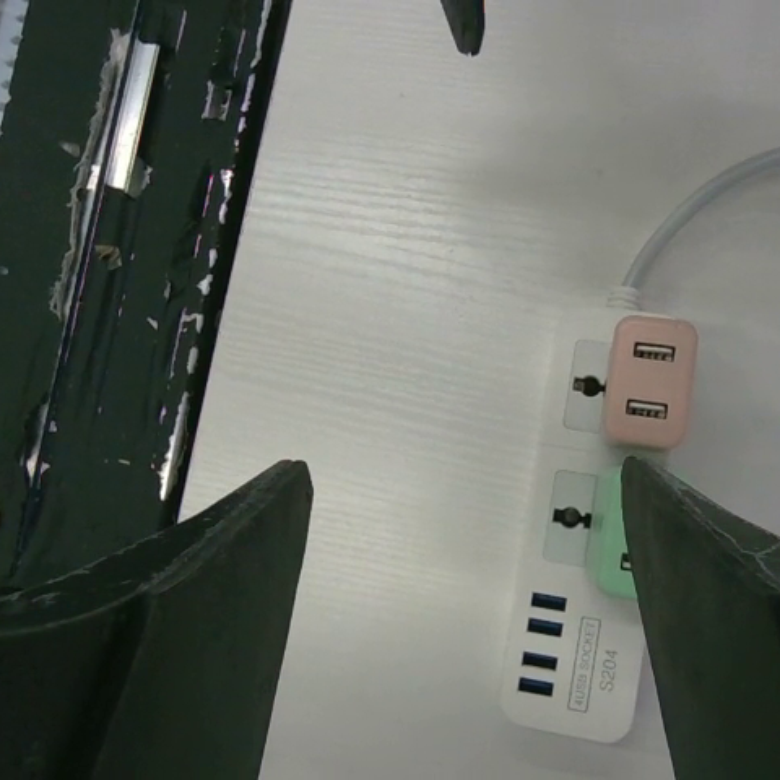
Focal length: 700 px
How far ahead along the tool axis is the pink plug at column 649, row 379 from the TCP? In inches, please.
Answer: about 2.3 inches
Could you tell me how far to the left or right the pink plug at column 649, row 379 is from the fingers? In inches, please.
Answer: right: 2.2 inches
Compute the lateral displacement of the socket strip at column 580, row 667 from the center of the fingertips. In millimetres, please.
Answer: right: 42 millimetres
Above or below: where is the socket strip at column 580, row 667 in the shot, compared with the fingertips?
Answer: below
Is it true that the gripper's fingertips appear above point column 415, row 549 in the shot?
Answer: yes
